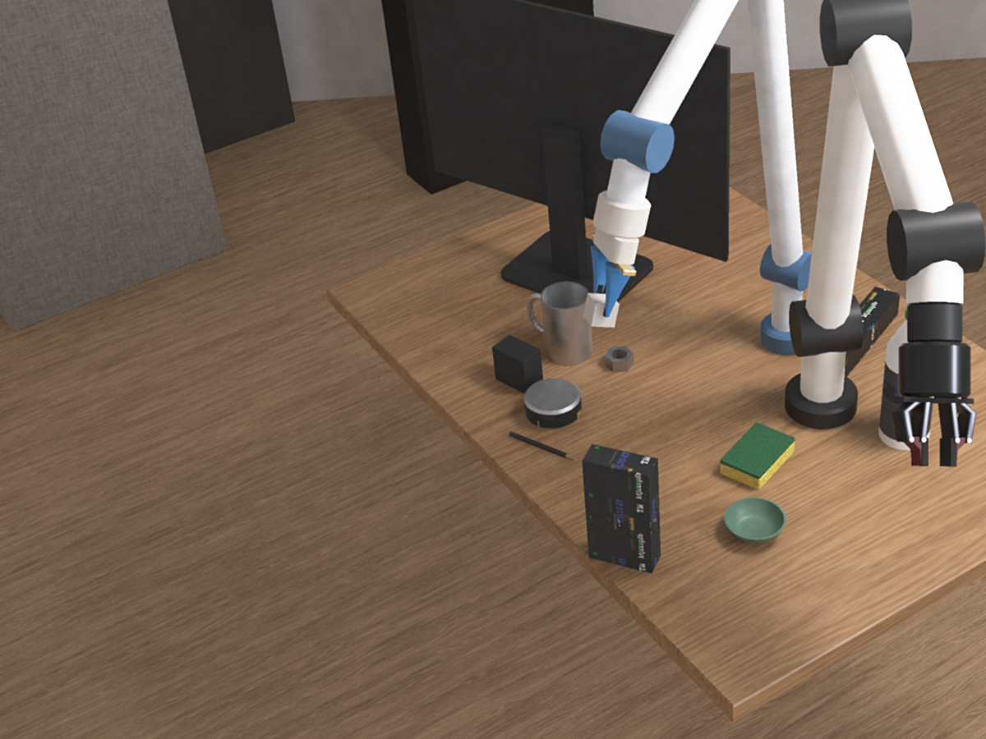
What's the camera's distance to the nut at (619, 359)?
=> It's 7.4 ft away.
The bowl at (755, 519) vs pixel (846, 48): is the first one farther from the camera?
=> Yes.
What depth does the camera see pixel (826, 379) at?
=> I'd say 6.9 ft.
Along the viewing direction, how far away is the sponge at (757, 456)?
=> The depth is 6.7 ft.
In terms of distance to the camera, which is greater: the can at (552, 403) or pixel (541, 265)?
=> That would be pixel (541, 265).
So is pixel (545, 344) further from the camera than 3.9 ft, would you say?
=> Yes.
